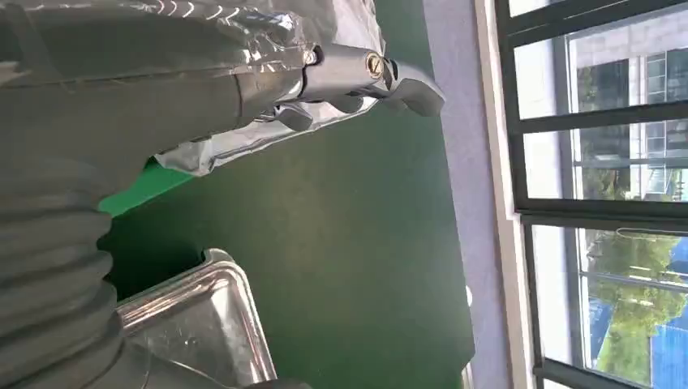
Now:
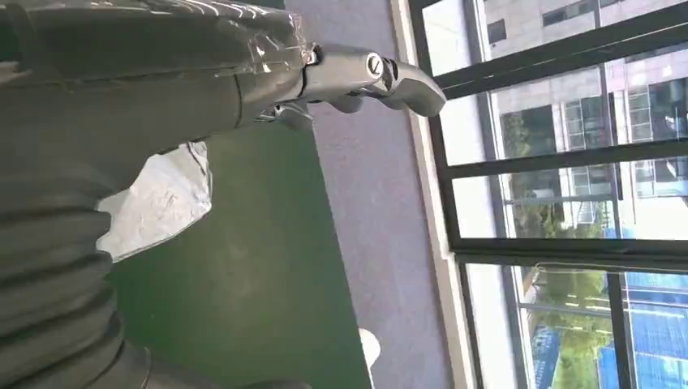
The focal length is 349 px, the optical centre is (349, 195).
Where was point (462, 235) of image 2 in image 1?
[530, 195]
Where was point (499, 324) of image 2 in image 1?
[562, 291]
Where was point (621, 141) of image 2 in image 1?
out of view
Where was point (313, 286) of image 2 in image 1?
[425, 223]
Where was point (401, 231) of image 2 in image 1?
[465, 189]
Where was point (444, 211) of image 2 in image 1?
[509, 170]
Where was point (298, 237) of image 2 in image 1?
[412, 167]
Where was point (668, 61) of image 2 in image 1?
out of view
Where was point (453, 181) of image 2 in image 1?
[524, 136]
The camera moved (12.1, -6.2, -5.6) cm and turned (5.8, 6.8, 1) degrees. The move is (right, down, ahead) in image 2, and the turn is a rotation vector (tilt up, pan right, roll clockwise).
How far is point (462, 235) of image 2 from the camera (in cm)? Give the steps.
In image 1: (530, 195)
Lens distortion: small
Corrected for the turn = (530, 195) rotated by (-5.8, -6.8, -1) degrees = (481, 227)
Shift in x = 481 - 462 = 19 px
Pixels from centre = 481 - 349 = 132 px
Depth = (focal length · move right - pixels from centre · move ahead) / shift = (349 · 12.1 - 132 · (-5.6)) / 19 = (4222.9 - (-739.2)) / 19 = 4962.1 / 19 = 261.2 cm
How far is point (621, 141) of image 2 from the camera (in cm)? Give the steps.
In image 1: out of view, so can't triangulate
Depth ≈ 199.9 cm
